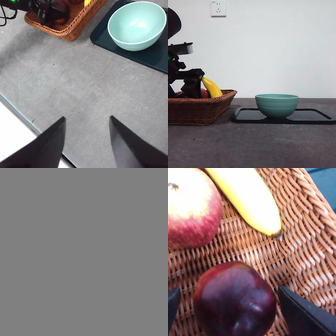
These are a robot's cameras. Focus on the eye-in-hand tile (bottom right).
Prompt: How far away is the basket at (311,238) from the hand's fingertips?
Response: Looks like 8.8 centimeters.

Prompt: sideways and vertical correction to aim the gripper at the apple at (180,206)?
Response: It needs 3.9 centimeters to the left and 6.1 centimeters up.

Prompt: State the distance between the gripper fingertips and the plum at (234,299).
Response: The fingertips are 2.1 centimeters from the plum at (234,299).

